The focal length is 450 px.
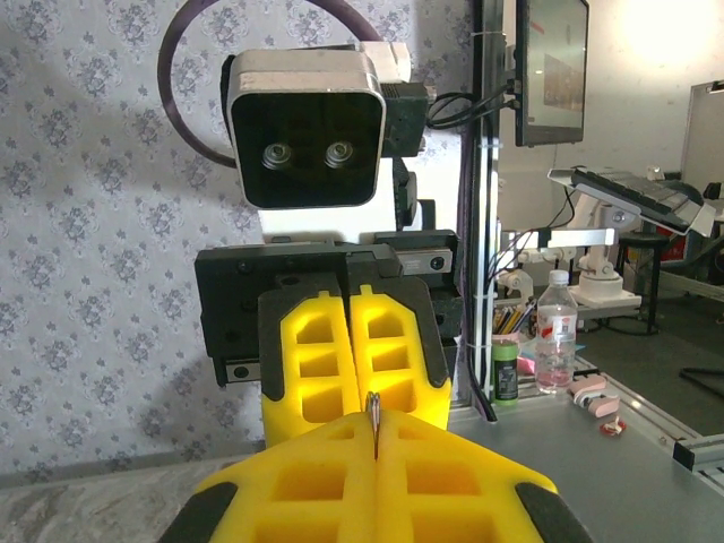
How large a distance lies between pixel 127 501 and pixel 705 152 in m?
4.140

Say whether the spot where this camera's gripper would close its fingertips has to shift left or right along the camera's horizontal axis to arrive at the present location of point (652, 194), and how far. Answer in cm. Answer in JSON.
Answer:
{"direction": "right", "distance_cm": 36.2}

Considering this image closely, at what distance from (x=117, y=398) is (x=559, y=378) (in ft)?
2.480

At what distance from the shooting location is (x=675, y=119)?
134.29 inches

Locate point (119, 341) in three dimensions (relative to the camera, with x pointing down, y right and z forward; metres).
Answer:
(0.105, -0.379, 0.673)

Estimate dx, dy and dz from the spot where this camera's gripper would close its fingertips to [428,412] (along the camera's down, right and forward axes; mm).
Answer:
(2, 15, 24)

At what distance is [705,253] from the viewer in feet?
10.790

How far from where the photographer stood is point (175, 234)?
2.151 feet

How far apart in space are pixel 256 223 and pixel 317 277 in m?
0.548

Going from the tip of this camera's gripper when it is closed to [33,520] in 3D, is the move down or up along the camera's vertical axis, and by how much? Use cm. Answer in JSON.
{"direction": "down", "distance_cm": 27.9}

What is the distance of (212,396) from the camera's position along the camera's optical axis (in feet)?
2.361

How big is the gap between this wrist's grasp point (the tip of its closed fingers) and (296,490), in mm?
24

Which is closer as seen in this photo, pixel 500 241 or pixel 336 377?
pixel 336 377

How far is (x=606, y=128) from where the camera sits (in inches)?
131.58

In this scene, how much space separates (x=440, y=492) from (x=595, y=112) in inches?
151.56

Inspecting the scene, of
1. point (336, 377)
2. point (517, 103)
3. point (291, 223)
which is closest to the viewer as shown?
point (336, 377)

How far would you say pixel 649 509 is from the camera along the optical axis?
54.1 centimetres

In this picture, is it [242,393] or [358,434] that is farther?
[242,393]

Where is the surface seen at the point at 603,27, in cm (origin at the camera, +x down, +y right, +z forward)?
(-176.2, 170.1, 316.2)

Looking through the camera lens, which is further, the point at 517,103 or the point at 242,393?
the point at 242,393

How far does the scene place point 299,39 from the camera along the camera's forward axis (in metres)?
0.625

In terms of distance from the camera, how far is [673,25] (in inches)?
127.69

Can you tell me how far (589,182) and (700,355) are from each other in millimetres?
2657

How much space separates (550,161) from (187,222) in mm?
3224

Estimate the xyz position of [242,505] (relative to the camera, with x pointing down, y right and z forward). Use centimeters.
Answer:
(3.2, -1.7, 6.0)

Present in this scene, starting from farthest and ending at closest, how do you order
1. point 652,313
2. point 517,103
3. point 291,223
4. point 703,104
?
1. point 703,104
2. point 652,313
3. point 517,103
4. point 291,223

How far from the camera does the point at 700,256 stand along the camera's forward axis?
3.292 meters
